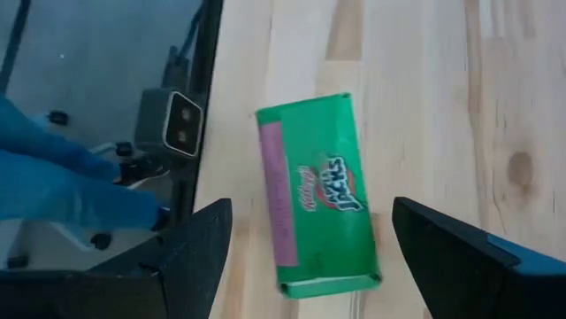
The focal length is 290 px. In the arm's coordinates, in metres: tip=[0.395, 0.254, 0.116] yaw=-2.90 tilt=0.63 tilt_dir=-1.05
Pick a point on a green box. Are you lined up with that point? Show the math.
Green box: pixel (319, 213)
Going straight down, the gripper lands at: (316, 208)
Offset right in the image ≈ 0.001 m
Offset up in the image ≈ -0.002 m
Image right, in the arm's axes = (cos(yaw), sin(yaw)) = (cos(-2.90), sin(-2.90)) = (-0.971, -0.239)
Image up, in the arm's axes = (-sin(yaw), cos(yaw)) = (0.239, -0.971)
Move = offset right × image right + offset up × image up = 0.001 × (-0.971, -0.239) + (-0.002) × (0.239, -0.971) = (-0.001, 0.002) m
Target = tip + move = (0.395, 0.254) + (-0.001, 0.002) = (0.394, 0.256) m
Distance to move = √((-0.001)² + 0.002²) = 0.002 m
Lined up (within 0.02 m)? 0.002 < 0.02, so yes
